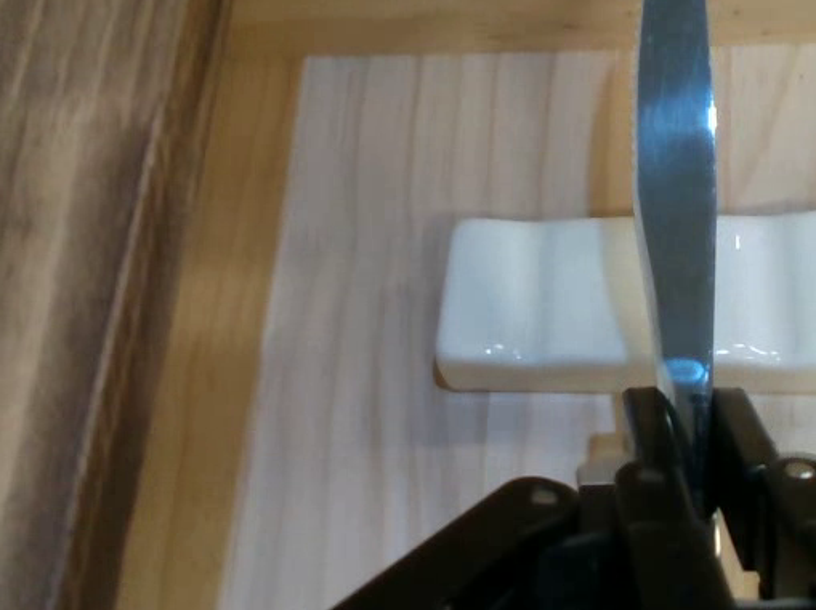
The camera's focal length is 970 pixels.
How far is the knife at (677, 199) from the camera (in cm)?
17.4
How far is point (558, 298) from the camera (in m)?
0.243
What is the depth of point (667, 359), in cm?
17.6
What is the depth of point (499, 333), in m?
0.241
